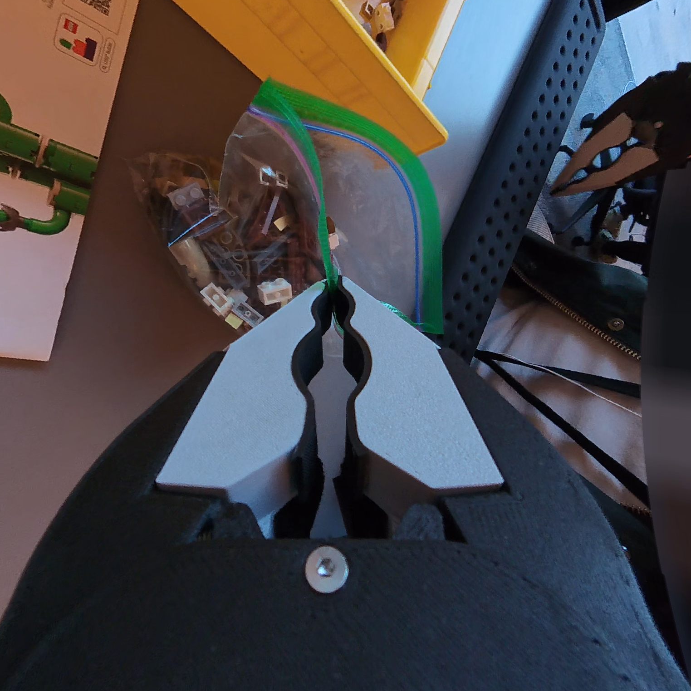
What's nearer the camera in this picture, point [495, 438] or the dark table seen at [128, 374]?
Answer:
point [495, 438]
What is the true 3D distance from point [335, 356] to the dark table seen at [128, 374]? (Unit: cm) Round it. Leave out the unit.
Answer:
15
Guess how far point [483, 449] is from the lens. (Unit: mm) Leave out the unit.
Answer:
73
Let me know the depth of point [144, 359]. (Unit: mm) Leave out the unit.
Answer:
216
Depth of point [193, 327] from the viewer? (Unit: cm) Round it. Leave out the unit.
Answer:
23
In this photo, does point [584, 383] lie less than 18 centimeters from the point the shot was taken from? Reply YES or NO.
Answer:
NO
